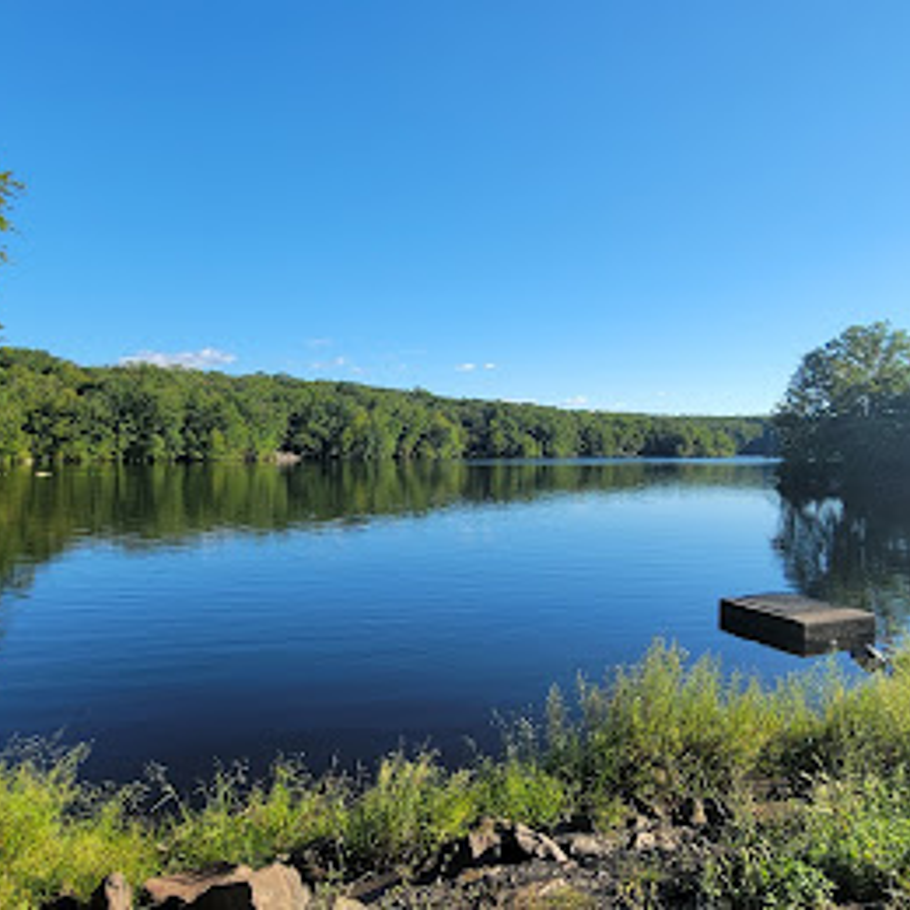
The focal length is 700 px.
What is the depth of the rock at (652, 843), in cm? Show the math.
Endpoints: (630, 841), (682, 841)
Real size ≈ 40.7 cm
Size in the image = 682 - 630 = 52 px
Distance = focal length * real size / size in the image = 700 * 40.7 / 52 = 547.9 cm
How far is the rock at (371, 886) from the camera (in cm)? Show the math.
Endpoints: (349, 896), (402, 876)
Real size ≈ 40.3 cm
Size in the image = sqrt((402 - 349)^2 + (896 - 876)^2) = 57 px
Distance = focal length * real size / size in the image = 700 * 40.3 / 57 = 494.9 cm
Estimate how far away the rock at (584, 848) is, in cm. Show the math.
Endpoints: (561, 844), (612, 844)
Real size ≈ 39.7 cm
Size in the image = 612 - 561 = 51 px
Distance = focal length * real size / size in the image = 700 * 39.7 / 51 = 544.9 cm
